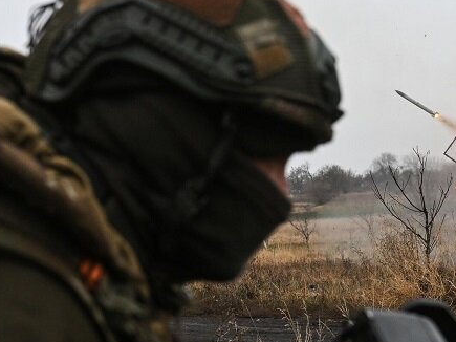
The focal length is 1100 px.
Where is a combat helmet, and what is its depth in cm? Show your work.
Location: (189, 41)
Edge pixels: (35, 13), (333, 69)
Span in pixels = √((333 - 35)² + (69 - 13)²) = 303 px
True span ≈ 28.0 cm
Depth = focal length · true span / span in pixels = 1100 · 28.0 / 303 = 101.7 cm
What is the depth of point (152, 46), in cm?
100.8
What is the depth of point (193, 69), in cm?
100.7
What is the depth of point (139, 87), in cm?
100.8
